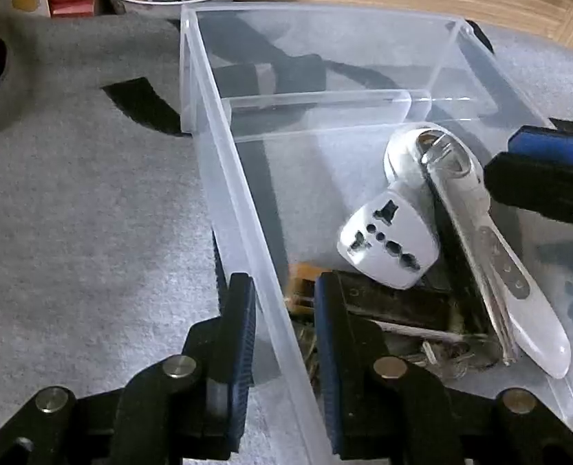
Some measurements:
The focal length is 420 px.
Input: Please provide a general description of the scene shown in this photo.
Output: A clear plastic container stands on a grey, fabric-like surface and holds several small items, including a white object with dark openings, a long metallic tool and a dark item with a brown end. Black gripper fingers reach in from the bottom of the view, with one positioned on each side of the container's near wall. A black and blue object is partly visible at the right edge.
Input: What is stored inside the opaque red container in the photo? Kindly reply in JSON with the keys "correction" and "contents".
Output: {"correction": "The container is clear and transparent, not opaque red.", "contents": "assorted small items, including a white object with dark openings and a long metallic tool"}
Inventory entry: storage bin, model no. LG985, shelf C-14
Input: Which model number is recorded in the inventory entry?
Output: The recorded model number is LG985.
Input: Find the distance between the white travel adapter at (385, 235) and the camera.
Output: 16.4 centimetres
Input: How far away does the spot at pixel (471, 78) sit from the point where this was shot?
Output: 21.1 centimetres
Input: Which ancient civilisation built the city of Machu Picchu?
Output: The Inca civilisation.
Input: Does the spot at pixel (45, 38) or the spot at pixel (209, 29) sit farther from the camera?
Output: the spot at pixel (45, 38)
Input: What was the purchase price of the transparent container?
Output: The photo cannot show that.
